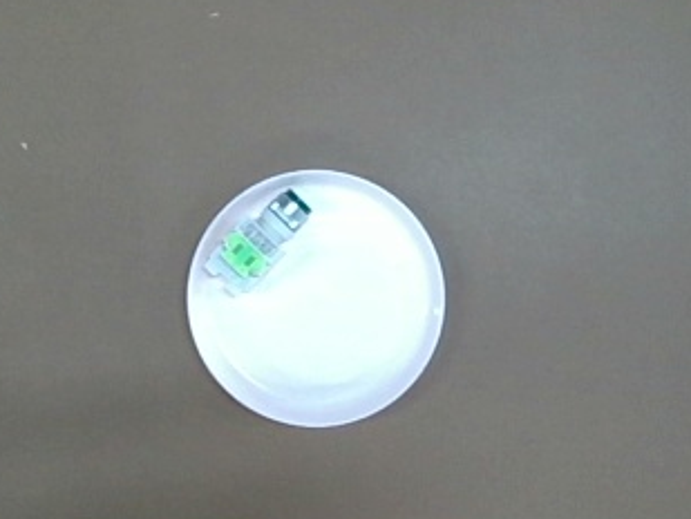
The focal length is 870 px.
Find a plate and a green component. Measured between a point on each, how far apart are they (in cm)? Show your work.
Plate: at (332, 338), depth ≈ 63.9 cm
Green component: at (242, 256), depth ≈ 60.6 cm
Difference in the image plane ≈ 8.4 cm
Depth difference = 63.9 − 60.6 = 3.3 cm
Distance = √(difference in the image plane² + depth difference²) = √(8.4² + 3.3²) = 9.0 cm
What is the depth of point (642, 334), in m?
0.64
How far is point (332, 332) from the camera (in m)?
0.64
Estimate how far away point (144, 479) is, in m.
0.65
